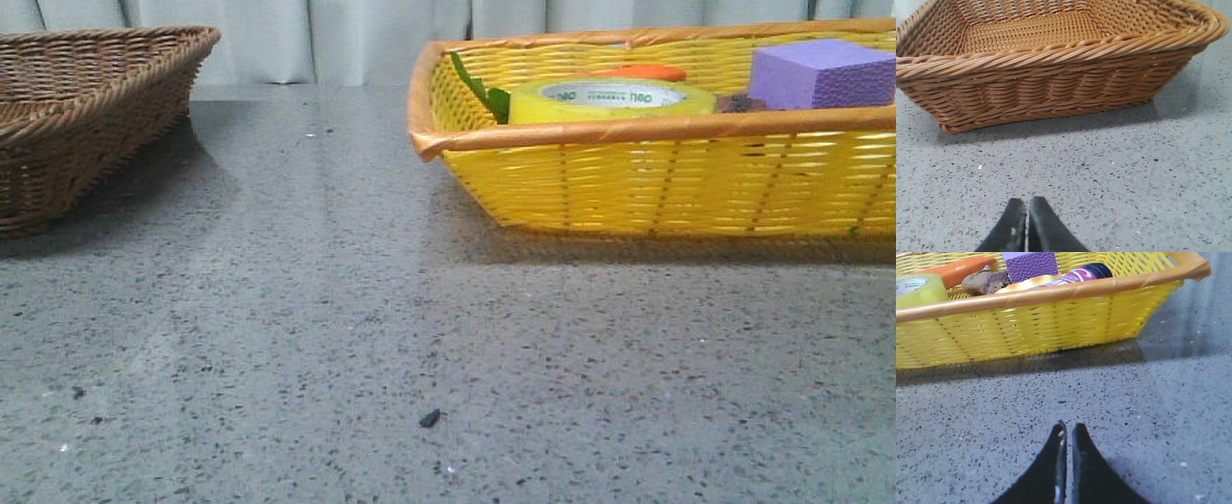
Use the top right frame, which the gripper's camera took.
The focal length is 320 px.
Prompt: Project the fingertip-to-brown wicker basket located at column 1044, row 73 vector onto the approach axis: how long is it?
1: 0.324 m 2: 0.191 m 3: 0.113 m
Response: 3

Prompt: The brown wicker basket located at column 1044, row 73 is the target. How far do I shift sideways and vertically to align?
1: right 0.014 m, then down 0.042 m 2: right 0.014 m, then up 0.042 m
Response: 2

